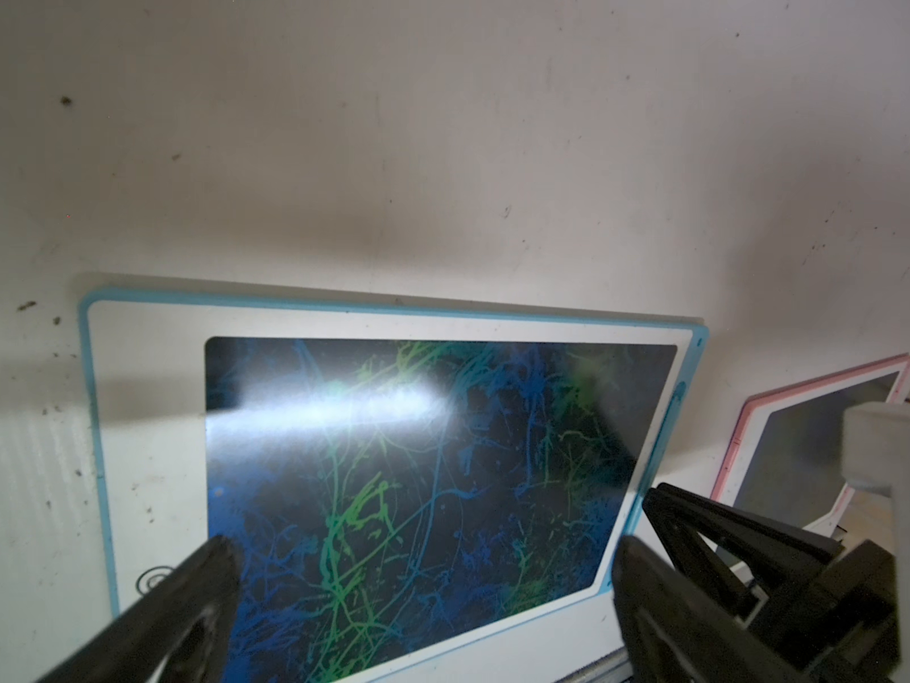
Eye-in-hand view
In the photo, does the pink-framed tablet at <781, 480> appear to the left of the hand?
No.
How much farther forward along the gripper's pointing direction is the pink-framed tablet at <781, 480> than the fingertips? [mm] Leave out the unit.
200
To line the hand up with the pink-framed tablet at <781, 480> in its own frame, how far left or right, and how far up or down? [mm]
334 to the right / 182 down
